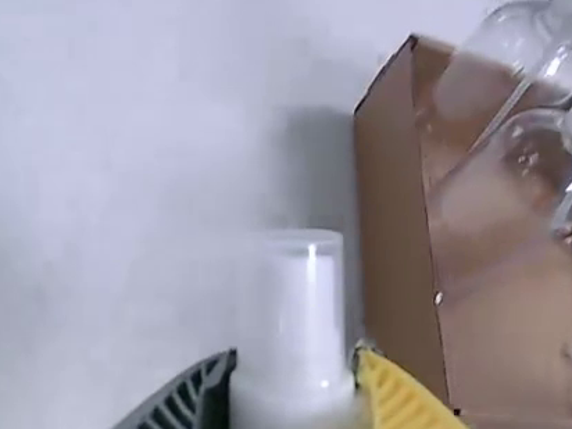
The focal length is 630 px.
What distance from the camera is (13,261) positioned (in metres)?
0.221

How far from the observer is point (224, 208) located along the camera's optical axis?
264 mm

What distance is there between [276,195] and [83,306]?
96 mm

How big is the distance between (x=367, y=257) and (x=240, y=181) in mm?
64

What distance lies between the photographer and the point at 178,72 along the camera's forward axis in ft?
0.955

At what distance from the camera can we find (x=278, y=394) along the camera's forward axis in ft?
0.370

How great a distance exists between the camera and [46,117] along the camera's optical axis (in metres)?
0.255

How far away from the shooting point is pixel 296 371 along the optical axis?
11.3cm

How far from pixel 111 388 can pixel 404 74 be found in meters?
0.167

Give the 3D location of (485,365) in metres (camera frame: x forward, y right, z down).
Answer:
(0.271, 0.088, 0.067)

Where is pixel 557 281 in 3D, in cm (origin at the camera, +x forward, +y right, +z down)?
(31.4, 13.9, 3.4)

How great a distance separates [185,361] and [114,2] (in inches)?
6.76

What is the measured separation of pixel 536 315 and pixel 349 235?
0.103 metres

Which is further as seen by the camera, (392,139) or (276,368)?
(392,139)

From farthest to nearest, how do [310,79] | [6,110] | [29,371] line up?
1. [310,79]
2. [6,110]
3. [29,371]

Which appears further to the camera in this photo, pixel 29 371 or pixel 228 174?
pixel 228 174

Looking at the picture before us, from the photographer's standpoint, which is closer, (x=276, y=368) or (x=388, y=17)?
(x=276, y=368)

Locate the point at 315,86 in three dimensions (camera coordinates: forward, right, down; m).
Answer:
(0.320, 0.015, -0.064)

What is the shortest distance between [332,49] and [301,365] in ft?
0.833

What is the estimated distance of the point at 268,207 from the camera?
27.2 cm

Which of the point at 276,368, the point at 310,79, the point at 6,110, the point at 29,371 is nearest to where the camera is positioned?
the point at 276,368

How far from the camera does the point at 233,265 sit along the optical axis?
251 millimetres

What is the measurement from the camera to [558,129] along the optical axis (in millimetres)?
194
